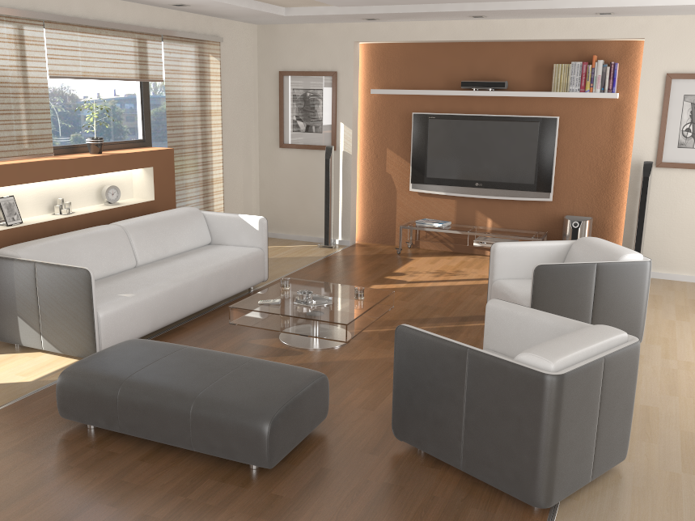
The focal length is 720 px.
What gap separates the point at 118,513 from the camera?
305 cm

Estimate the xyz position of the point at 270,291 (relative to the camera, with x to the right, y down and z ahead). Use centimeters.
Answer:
(-58, 23, 537)

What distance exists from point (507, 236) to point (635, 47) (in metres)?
2.23

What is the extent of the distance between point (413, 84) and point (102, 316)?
4754 millimetres

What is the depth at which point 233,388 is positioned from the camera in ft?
11.5

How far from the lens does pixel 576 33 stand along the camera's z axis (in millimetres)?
7051

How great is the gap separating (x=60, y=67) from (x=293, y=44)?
10.4ft

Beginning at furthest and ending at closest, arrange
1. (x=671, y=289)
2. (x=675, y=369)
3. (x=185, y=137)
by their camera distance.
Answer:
(x=185, y=137), (x=671, y=289), (x=675, y=369)

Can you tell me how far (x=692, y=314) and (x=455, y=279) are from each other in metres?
2.11

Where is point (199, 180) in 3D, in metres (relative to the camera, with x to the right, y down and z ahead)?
(-1.57, -0.85, 7.64)

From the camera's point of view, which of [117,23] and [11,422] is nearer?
[11,422]

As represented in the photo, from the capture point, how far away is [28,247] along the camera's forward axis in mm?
4895

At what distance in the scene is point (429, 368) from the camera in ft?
11.1

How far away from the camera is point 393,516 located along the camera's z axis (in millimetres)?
3056

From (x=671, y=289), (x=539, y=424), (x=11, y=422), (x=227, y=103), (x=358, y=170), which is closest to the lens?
(x=539, y=424)

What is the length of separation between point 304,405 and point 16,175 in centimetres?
319

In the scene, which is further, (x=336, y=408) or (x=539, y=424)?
(x=336, y=408)

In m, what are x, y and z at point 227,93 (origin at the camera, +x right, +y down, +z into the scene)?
(-1.33, -1.85, 7.99)

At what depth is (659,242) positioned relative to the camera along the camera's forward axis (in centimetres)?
713

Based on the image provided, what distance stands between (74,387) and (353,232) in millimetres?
5200

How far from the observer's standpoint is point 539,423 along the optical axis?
2961 millimetres

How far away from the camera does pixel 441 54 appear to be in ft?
25.8

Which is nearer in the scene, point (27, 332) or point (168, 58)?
point (27, 332)
